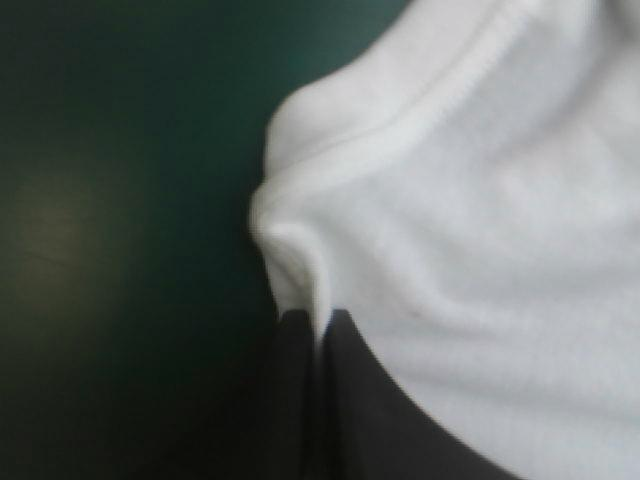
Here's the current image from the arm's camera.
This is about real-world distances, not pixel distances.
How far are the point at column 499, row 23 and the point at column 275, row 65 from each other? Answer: roughly 66 millimeters
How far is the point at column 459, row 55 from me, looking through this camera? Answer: The camera is 141 millimeters from the point at column 459, row 55.
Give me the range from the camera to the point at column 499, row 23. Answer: That's 142 millimeters.
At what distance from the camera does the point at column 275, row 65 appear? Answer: 130 millimeters from the camera.
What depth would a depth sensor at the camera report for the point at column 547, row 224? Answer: That's 138 millimeters.
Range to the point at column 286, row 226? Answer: Looks like 128 millimeters.
